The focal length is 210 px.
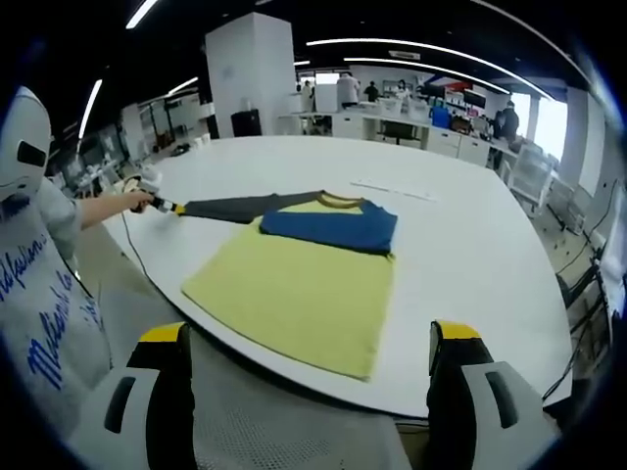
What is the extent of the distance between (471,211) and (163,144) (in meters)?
7.010

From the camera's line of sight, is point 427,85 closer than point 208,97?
No

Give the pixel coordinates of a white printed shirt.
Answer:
[48,295]

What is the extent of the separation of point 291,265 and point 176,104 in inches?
270.83

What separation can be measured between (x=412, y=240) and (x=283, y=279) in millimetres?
293

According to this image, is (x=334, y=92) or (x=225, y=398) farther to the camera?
(x=334, y=92)

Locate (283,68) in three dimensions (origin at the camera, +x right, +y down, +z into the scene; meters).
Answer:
(-0.406, -2.614, 2.439)

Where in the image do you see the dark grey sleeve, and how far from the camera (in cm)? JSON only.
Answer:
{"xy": [230, 207], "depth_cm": 58.7}

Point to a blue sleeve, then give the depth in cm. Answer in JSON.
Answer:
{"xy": [333, 225], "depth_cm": 47.5}

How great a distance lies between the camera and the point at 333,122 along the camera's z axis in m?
2.241

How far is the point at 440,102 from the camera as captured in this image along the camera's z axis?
4018 mm

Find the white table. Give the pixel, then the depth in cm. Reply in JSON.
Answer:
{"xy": [460, 255], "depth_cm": 37.3}

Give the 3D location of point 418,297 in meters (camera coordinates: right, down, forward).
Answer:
(0.188, 0.106, 0.312)

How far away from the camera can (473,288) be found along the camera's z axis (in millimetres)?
302

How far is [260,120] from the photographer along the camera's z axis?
8.503ft

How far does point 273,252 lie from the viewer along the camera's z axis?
424mm

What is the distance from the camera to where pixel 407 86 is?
4710 millimetres

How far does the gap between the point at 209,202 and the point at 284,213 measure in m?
0.294

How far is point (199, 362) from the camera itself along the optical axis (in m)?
0.261

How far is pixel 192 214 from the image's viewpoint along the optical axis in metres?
0.574

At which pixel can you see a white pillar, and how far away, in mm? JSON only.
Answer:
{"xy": [251, 73], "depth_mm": 2145}

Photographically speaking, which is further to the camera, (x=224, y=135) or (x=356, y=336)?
(x=224, y=135)
